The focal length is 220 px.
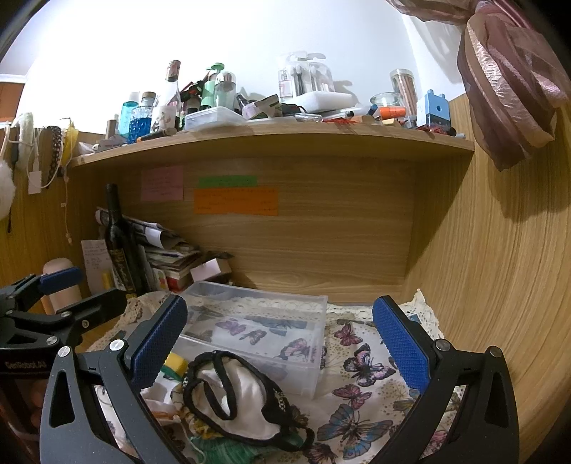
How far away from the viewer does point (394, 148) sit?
0.285 metres

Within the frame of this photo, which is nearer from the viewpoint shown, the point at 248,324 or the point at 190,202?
the point at 248,324

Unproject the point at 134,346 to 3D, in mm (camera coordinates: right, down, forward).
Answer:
(-54, 40, 60)

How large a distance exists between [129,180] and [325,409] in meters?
0.659

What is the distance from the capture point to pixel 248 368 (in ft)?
0.657

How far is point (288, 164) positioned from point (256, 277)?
0.269 m

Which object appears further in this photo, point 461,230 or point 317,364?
point 461,230

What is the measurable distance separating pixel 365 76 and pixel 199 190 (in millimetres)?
467

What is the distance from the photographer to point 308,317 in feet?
1.270

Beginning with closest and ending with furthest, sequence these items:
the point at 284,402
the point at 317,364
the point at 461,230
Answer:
the point at 284,402, the point at 317,364, the point at 461,230

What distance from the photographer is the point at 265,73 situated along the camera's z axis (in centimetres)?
39.7

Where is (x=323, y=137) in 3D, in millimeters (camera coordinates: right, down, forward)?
(54, -125, 256)

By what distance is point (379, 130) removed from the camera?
0.221 metres

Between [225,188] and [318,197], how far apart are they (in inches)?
8.02

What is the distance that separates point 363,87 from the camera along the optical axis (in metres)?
0.382

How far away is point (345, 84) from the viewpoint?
38.7cm

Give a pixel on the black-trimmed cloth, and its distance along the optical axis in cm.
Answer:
[239, 403], 16.7 cm

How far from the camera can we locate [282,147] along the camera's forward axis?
33.5 cm

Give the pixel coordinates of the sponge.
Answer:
(175, 364)
